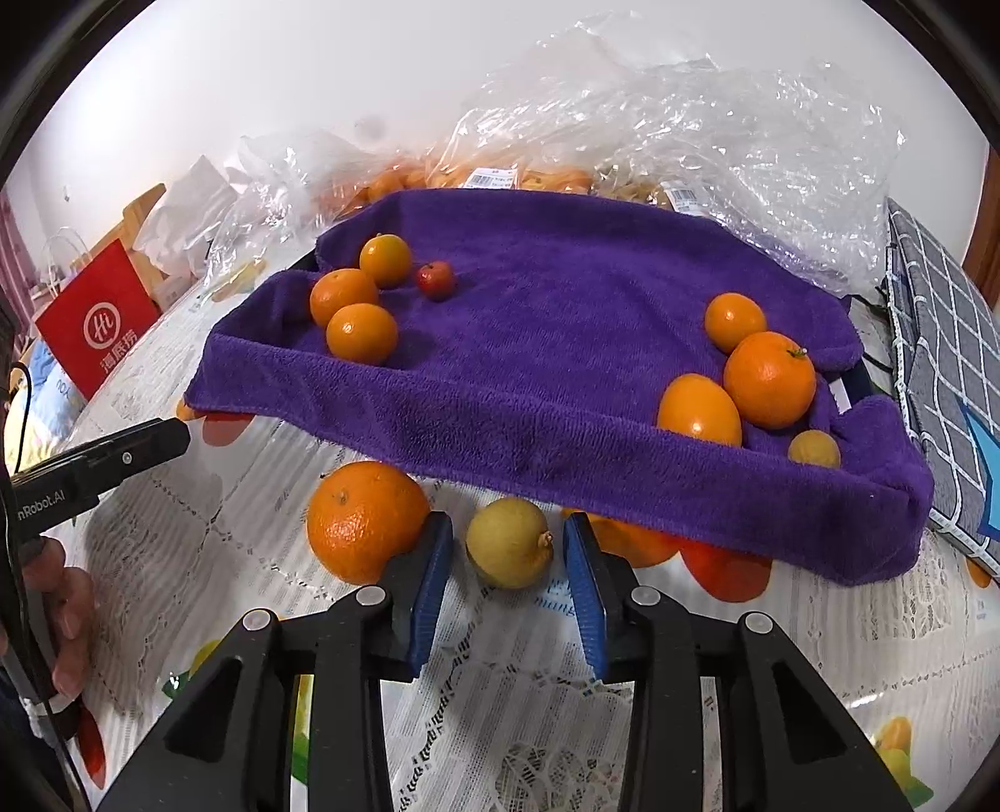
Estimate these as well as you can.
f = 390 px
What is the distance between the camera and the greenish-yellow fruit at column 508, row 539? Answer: That's 10.6 cm.
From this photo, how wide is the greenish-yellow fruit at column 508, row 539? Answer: I'd put it at 2.5 cm.
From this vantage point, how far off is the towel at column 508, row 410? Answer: It's about 11.5 cm away.
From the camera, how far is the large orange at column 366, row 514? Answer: Maybe 10.3 cm.
